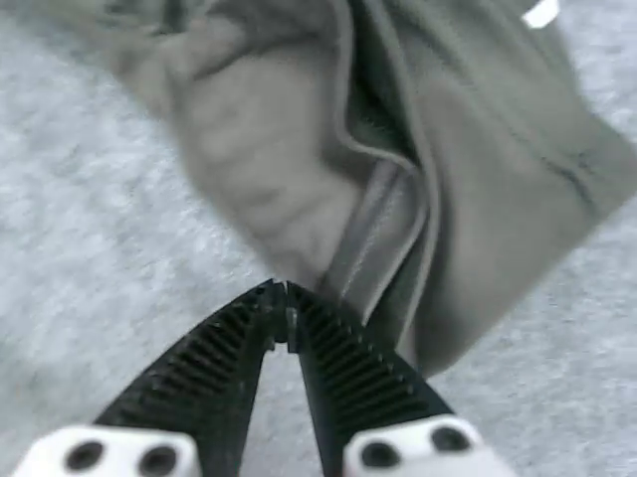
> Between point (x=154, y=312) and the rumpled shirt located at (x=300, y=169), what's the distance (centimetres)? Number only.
8.5
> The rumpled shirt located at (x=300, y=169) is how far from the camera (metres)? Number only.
0.150
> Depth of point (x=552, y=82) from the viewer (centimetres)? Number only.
13.7
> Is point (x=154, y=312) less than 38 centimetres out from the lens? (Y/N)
Y.
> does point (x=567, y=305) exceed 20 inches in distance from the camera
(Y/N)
N.
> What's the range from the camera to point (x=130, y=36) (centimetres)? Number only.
13.6
